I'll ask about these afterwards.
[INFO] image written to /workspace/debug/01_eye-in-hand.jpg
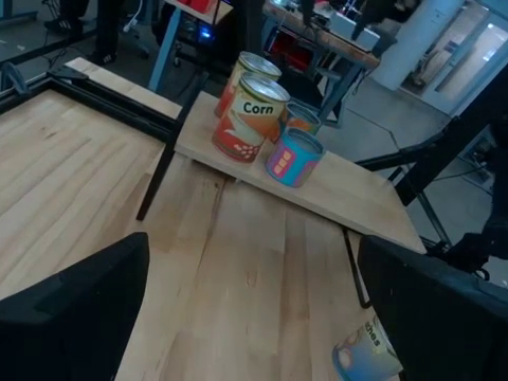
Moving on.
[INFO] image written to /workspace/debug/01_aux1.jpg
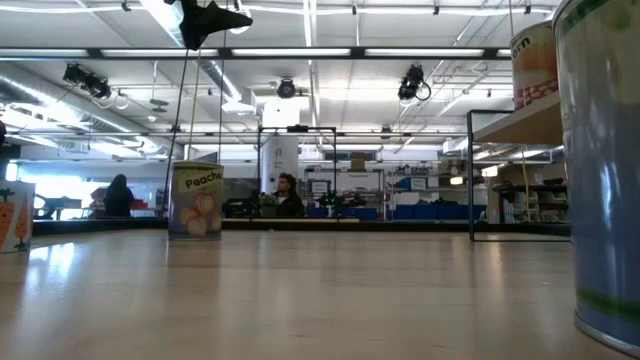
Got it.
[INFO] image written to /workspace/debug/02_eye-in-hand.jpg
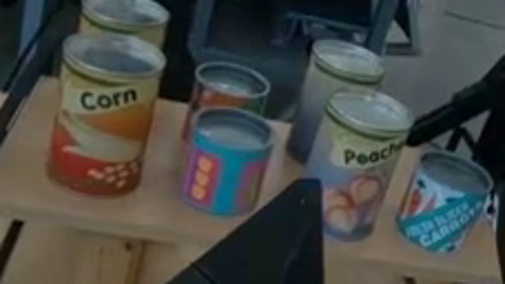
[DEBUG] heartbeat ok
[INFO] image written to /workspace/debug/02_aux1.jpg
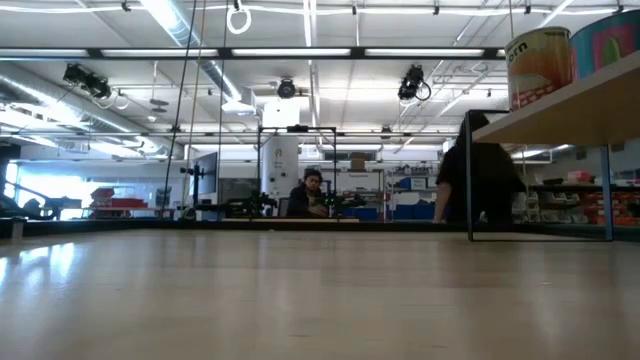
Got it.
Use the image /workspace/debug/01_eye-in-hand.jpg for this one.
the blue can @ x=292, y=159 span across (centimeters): 5.8
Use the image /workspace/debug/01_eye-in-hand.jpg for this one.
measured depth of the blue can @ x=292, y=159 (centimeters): 45.2
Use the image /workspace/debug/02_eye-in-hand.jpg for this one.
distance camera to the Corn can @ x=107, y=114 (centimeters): 47.9
